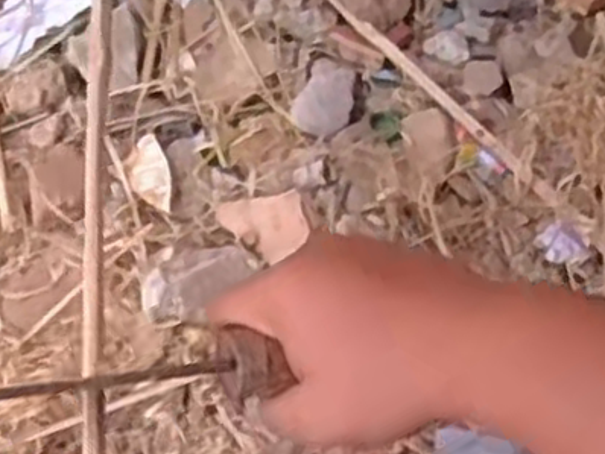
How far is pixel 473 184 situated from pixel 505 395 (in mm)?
525

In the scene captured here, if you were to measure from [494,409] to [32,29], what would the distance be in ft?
2.54

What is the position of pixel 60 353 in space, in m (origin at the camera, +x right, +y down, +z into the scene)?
(-0.195, 0.101, 0.837)

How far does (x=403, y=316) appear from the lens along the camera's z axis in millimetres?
393

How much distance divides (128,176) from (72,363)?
0.18m

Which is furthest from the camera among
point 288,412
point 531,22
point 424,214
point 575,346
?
point 531,22

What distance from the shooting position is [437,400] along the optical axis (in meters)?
0.39

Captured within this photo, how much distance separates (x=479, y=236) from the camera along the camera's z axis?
86.4 cm

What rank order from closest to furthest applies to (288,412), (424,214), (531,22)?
1. (288,412)
2. (424,214)
3. (531,22)

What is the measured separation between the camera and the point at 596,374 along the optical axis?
0.35m

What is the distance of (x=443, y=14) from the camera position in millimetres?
982

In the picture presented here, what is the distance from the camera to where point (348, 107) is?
36.69 inches

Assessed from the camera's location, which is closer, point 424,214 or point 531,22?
point 424,214

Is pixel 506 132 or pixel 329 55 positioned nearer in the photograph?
pixel 506 132

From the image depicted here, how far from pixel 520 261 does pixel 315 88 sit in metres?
0.25

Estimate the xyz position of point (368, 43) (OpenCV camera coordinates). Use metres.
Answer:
(0.064, -0.177, 0.961)

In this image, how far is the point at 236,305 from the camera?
0.43 m

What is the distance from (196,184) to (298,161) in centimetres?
9.5

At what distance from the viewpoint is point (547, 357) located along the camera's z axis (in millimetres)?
360

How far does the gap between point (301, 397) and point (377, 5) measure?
24.50 inches

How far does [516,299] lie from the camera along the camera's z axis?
1.219 feet

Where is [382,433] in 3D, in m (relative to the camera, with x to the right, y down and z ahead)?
(0.032, 0.082, 0.408)

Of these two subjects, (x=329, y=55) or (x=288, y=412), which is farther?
(x=329, y=55)
